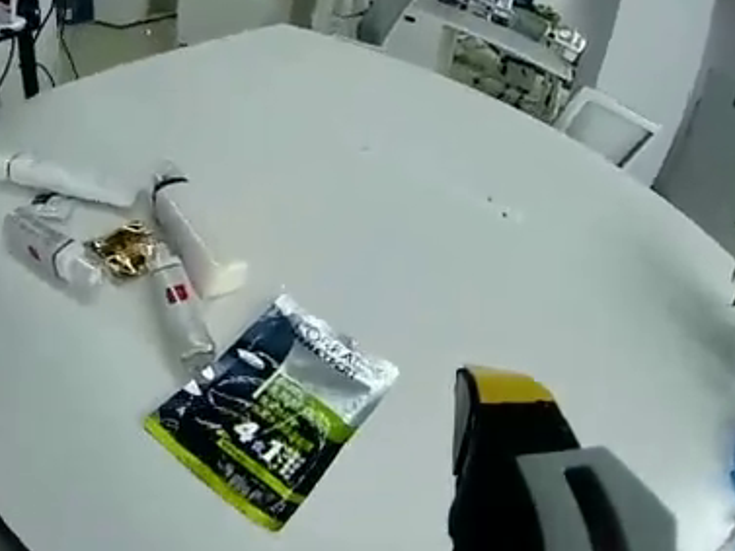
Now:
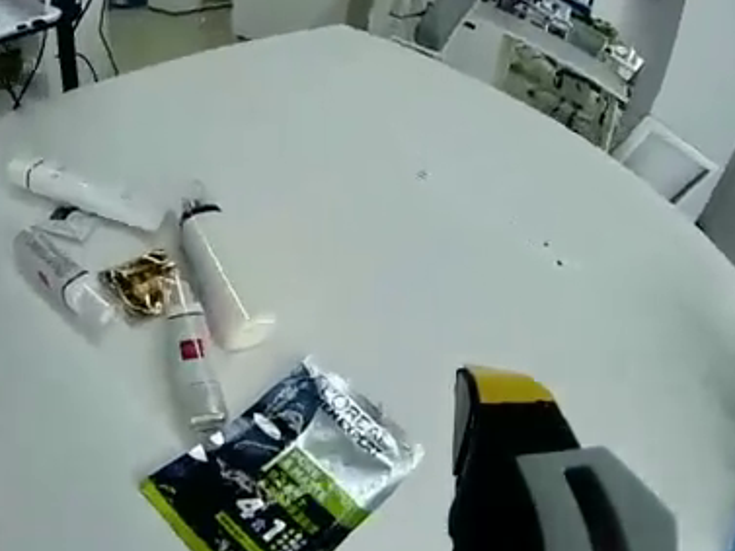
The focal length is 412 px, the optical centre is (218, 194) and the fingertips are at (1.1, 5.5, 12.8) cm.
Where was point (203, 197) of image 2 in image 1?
[171, 172]
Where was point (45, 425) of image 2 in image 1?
[47, 379]
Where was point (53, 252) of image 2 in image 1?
[40, 228]
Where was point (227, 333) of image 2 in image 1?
[205, 283]
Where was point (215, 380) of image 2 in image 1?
[200, 318]
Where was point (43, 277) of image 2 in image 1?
[33, 250]
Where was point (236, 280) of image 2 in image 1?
[208, 238]
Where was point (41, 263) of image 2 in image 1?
[31, 238]
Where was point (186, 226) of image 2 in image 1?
[157, 198]
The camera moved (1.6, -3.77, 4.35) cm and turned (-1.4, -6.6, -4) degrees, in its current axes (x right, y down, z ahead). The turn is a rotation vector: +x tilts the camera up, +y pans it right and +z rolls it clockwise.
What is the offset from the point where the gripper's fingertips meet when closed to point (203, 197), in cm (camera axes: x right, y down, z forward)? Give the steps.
Same point in image 1: (171, 172)
Lens distortion: small
Without the rotation = (171, 172) rotated by (1.4, 6.6, 4) degrees = (221, 160)
Parallax in y = 160 - 197 = -37 px
Pixels from centre = 160 - 194 = -34 px
Depth = (focal length · move down - pixels from centre · move ahead) / parallax = (412 · (-3.77) - (-34) · 4.35) / (-37) = (-1553.24 - (-147.9)) / (-37) = -1405.34 / (-37) = 38.0 cm
Right of the camera = (x - centre x) · depth / focal length = (203 - 218) · 38.0 / 412 = -1.4 cm
Down from the camera = (y - centre y) · depth / focal length = (197 - 194) · 38.0 / 412 = 0.3 cm
Offset = (right, down, depth) - fingertips = (-1.4, 0.3, 38.0) - (1.1, 5.5, 12.8) = (-2.5, -5.2, 25.2) cm
Is that point where the fingertips would close? no
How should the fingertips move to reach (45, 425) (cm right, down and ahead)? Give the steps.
Same point in image 1: (47, 379)
Lens distortion: too large to triangulate
Estimated depth ≈ 23.0 cm
Right of the camera ≈ -11.7 cm
Down from the camera ≈ 15.8 cm
Offset = (right, down, depth) - fingertips = (-11.7, 15.8, 23.0) - (1.1, 5.5, 12.8) = (-12.8, 10.3, 10.2) cm
Is that point where the fingertips would close? no
